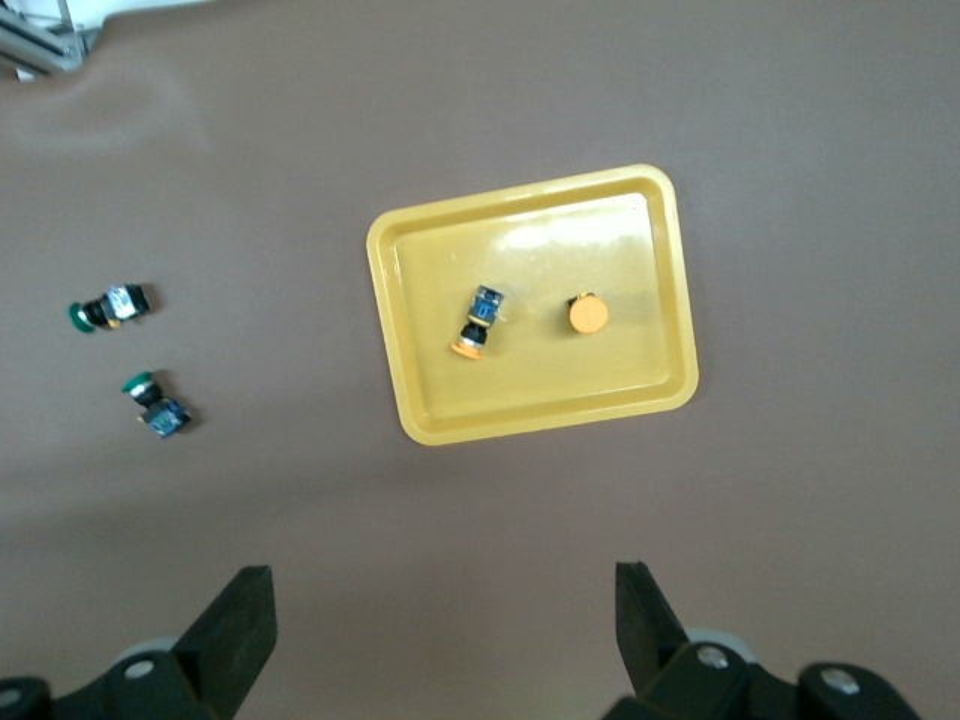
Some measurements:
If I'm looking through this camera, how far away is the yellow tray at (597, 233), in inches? 25.1 inches
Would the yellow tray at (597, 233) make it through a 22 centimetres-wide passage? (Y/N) N
